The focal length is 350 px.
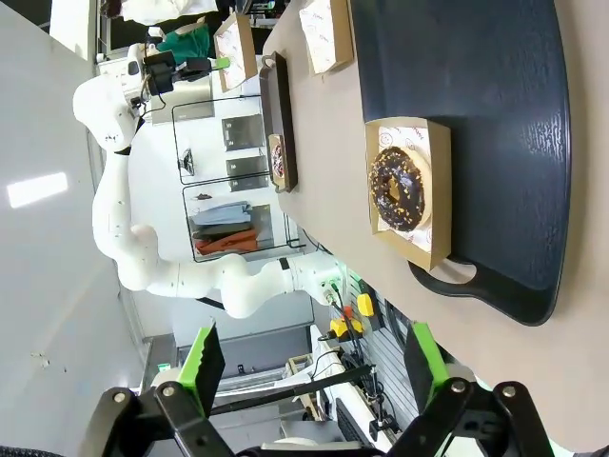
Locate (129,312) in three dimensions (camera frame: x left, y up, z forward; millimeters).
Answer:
(2338, -994, 4027)

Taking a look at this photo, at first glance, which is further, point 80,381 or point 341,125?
point 80,381

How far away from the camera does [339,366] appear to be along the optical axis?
1.142 meters

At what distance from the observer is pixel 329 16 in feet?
1.559

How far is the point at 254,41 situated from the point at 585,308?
2.999 metres

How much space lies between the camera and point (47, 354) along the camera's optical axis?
196.9 centimetres

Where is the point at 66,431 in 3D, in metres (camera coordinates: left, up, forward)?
(1.851, -1.487, 1.857)

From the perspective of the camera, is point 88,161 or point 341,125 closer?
point 341,125

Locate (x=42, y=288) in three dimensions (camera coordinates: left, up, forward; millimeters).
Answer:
(2106, -414, 2134)

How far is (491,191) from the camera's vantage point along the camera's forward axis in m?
0.261

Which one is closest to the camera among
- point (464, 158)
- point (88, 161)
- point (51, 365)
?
point (464, 158)

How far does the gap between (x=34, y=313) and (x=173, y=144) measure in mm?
2721

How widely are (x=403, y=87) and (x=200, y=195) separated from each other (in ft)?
13.615

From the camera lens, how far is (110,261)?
12.492 feet

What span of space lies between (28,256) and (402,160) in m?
2.787

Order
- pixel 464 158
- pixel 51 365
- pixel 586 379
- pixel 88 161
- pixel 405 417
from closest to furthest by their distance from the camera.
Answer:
pixel 586 379 < pixel 464 158 < pixel 405 417 < pixel 51 365 < pixel 88 161

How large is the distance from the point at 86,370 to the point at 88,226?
159.6 cm

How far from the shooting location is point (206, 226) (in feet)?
14.044

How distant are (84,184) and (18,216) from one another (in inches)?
57.48

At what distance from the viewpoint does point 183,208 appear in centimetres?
418.0

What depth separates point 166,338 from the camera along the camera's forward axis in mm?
4465

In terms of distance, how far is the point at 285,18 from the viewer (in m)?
0.747

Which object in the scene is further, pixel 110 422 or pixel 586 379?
pixel 586 379
